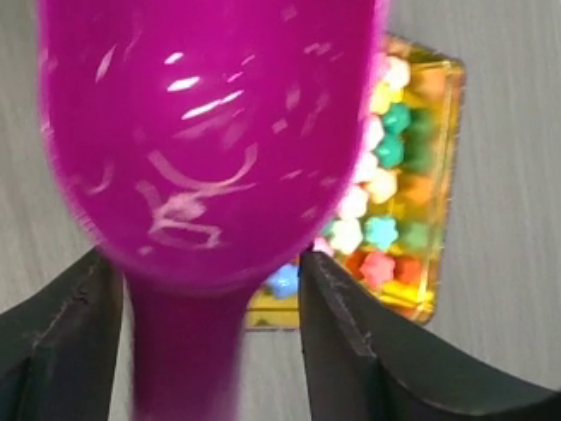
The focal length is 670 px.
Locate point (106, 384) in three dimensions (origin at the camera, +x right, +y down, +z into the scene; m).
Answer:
(-0.034, 0.034, 0.131)

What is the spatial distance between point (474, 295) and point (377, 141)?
0.17 metres

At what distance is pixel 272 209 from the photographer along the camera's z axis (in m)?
0.12

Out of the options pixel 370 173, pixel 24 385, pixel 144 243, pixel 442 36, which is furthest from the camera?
pixel 442 36

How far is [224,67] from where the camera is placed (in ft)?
0.39

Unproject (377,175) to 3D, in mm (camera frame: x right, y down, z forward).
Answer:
(61, -23, 437)

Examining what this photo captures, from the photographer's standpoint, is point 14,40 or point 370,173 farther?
point 370,173

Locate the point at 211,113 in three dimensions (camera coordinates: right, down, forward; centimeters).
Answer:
(-1.3, -1.8, 12.1)

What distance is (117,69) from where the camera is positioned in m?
0.12

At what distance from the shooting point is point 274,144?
12.1 cm

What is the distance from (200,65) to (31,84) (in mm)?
226

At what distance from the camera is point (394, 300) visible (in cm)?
44.1

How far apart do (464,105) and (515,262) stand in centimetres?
14.4

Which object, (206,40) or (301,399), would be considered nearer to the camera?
(206,40)

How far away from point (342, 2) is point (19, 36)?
0.24 m

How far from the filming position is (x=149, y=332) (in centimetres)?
12.5

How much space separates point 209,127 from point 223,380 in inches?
1.94

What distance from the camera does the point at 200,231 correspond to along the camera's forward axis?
118 mm

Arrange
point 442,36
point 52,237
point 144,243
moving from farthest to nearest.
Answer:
1. point 442,36
2. point 52,237
3. point 144,243

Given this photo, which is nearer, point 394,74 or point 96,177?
point 96,177

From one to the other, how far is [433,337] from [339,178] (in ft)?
0.12

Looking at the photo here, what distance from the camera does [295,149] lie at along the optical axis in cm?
12.2

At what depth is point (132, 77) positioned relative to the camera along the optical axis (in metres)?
0.12
